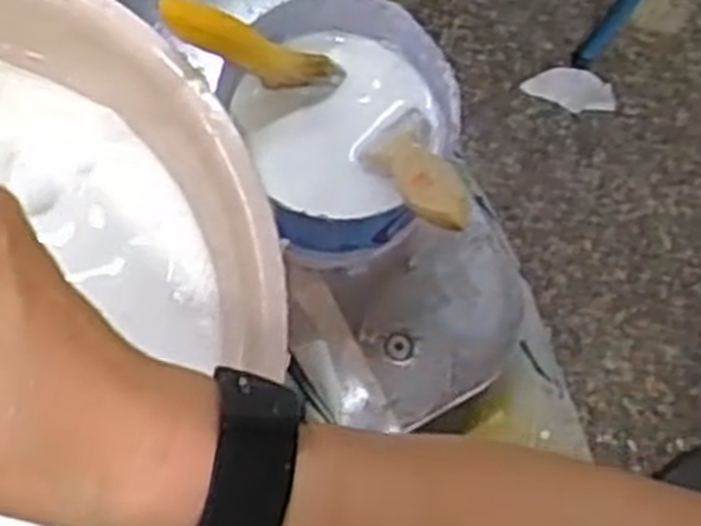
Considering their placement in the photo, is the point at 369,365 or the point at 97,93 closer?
the point at 97,93

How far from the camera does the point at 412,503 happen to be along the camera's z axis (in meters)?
0.270

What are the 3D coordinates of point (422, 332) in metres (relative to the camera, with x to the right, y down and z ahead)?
(0.036, 0.034, 0.515)

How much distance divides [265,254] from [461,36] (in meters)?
1.008

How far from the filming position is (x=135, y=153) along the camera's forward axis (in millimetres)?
460

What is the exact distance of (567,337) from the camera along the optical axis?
1.248m

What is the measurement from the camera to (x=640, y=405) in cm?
124.9

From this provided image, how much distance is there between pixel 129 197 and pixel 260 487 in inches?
9.00

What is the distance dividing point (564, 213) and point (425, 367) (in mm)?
825

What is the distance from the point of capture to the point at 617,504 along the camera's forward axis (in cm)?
28.9

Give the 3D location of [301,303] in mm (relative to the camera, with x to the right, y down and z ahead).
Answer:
(-24, 20, 507)

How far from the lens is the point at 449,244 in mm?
520

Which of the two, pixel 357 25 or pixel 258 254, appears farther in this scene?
pixel 357 25

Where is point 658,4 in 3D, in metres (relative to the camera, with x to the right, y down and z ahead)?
(0.408, -0.343, 1.372)

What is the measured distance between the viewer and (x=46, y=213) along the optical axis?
1.502 ft

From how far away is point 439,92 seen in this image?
0.448 m

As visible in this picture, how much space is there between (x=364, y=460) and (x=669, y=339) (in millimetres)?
1054

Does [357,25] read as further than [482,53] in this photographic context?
No

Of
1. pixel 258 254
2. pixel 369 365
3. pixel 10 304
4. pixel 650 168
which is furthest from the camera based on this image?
pixel 650 168

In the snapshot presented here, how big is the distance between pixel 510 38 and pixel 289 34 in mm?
933

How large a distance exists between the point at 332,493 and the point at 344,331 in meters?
0.249

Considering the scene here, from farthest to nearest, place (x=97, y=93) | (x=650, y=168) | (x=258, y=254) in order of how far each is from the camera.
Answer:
1. (x=650, y=168)
2. (x=97, y=93)
3. (x=258, y=254)

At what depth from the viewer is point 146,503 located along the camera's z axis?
250 millimetres
